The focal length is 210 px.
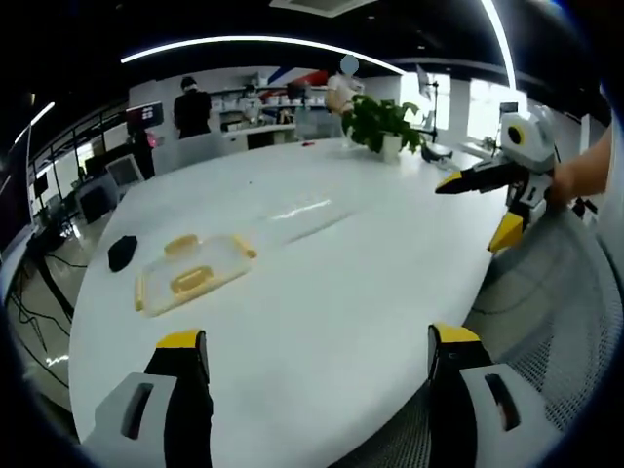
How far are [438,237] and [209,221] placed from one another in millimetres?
456

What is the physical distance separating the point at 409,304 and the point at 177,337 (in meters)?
0.23

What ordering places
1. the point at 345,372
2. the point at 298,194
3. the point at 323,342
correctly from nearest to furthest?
the point at 345,372, the point at 323,342, the point at 298,194

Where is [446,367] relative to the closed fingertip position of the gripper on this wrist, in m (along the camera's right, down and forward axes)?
(0.054, 0.002, -0.066)

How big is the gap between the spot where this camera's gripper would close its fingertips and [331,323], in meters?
0.09

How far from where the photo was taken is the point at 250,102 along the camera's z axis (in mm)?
3912

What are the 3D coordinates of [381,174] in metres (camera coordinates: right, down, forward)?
(0.215, -0.206, 0.647)

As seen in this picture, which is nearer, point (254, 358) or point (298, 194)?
point (254, 358)

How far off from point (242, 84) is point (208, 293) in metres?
5.22

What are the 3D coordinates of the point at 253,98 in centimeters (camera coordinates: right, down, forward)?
(-147.3, -319.1, 391.1)

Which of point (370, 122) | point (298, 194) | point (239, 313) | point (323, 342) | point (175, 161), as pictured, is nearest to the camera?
point (323, 342)

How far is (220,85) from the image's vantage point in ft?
11.14

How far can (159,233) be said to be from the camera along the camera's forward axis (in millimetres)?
365

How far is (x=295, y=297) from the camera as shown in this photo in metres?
0.24

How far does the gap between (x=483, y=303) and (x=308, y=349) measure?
0.766 feet

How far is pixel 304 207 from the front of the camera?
17.23 inches

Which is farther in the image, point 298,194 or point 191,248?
point 298,194

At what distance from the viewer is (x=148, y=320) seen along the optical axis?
187mm

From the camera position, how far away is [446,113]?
149.64 inches

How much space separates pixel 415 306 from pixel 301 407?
167mm

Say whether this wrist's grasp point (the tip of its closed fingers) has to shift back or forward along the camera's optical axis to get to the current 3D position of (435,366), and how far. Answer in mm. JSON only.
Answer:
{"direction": "back", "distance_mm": 61}

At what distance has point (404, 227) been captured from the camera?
0.36 m

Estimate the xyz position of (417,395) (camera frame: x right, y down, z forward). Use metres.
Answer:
(0.090, 0.143, 0.128)

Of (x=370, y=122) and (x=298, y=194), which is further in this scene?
(x=370, y=122)

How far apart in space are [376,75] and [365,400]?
6.66 meters

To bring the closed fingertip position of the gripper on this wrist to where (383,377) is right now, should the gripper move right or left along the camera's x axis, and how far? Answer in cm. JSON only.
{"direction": "right", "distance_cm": 6.3}

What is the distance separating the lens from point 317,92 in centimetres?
403.3
